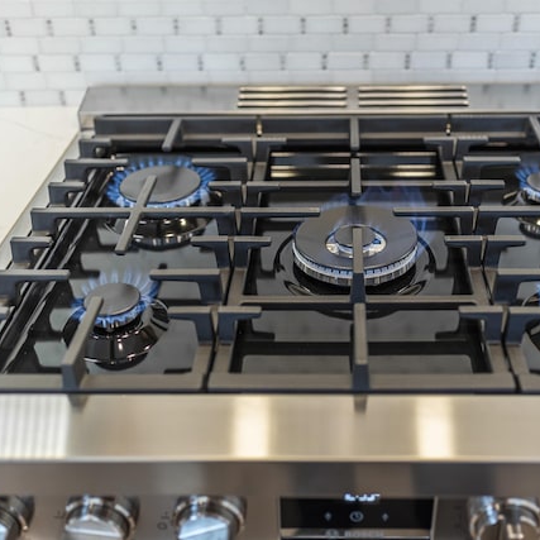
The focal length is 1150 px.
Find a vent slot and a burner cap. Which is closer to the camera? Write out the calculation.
Vent slot: pixel (291, 96), depth ≈ 142.1 cm
Burner cap: pixel (337, 244), depth ≈ 112.7 cm
Compare the depths: 112.7 < 142.1
Closer to the camera: burner cap
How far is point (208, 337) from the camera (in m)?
1.019
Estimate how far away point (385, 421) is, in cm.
94.8
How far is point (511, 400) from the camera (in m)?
0.963
